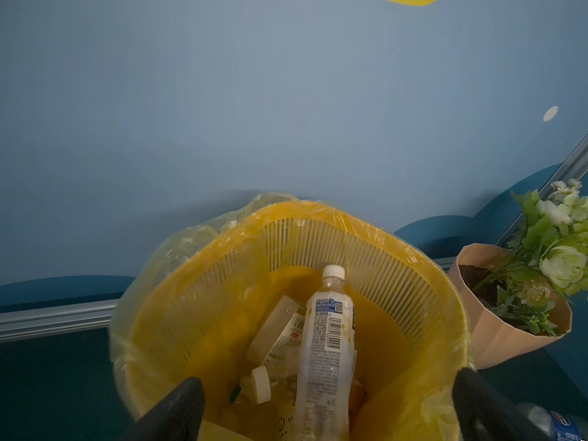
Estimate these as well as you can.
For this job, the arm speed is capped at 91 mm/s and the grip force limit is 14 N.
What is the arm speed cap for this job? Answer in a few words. 91 mm/s
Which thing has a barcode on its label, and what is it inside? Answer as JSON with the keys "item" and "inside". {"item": "bottle", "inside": "yellow bin"}
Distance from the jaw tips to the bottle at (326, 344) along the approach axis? Approx. 11.6 cm
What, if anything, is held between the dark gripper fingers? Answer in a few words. Nothing is held
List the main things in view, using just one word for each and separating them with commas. bin, liner, bottle, carton, flowers, pot, wall
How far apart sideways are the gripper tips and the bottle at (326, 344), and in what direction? 0.4 cm to the right
